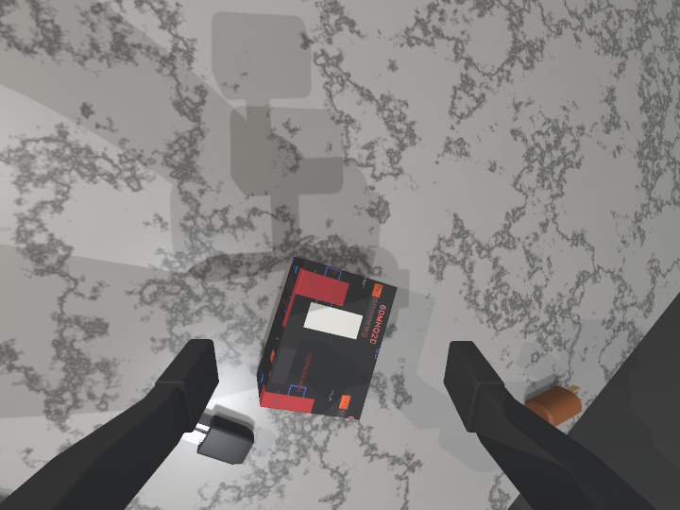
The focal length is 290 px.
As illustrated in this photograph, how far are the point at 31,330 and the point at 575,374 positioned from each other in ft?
1.49

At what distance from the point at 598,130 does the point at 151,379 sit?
465 mm

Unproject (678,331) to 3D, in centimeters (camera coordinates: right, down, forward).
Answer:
(65.7, 14.8, 55.7)

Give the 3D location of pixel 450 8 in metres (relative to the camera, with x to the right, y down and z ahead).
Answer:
(0.094, -0.209, 0.243)

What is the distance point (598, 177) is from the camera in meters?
0.31

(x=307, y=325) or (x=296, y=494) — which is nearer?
(x=307, y=325)

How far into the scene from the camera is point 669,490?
39.3cm

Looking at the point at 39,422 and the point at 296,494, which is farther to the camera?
the point at 296,494

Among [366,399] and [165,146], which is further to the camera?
[366,399]

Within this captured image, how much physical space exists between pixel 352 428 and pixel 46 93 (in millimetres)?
289

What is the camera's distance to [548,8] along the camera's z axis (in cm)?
28.0

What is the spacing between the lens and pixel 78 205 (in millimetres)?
164

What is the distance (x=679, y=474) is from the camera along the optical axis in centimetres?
40.0

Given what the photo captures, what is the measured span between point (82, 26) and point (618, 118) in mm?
481

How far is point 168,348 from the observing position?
0.18 meters

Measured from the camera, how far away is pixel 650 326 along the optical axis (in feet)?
1.14

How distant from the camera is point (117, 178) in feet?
0.56
